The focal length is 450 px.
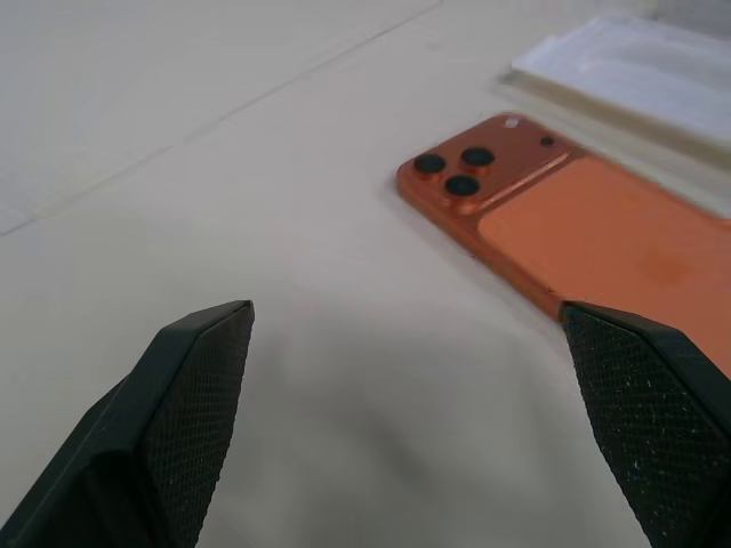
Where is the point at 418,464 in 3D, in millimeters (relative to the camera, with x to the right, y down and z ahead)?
(12, 44, 105)

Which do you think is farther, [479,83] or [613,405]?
[479,83]

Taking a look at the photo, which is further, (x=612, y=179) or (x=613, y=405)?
(x=612, y=179)

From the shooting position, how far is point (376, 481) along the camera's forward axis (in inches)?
4.06

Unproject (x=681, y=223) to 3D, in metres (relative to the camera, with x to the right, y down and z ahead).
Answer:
(0.108, -0.019, 0.153)

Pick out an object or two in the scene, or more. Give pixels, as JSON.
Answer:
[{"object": "phone", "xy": [581, 228]}]

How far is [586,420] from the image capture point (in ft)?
0.319

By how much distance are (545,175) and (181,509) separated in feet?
0.533

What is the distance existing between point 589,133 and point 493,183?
0.067 m

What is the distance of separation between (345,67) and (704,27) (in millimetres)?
197

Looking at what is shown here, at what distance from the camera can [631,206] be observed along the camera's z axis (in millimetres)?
160

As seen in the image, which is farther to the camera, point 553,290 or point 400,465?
point 553,290

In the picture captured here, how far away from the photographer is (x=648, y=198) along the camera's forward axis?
0.162 metres

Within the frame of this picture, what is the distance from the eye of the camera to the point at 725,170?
0.177 m

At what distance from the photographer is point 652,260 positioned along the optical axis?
14.3 cm

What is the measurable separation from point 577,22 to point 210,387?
0.297 meters

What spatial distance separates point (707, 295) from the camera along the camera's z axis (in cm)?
13.3

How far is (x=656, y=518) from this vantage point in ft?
0.223
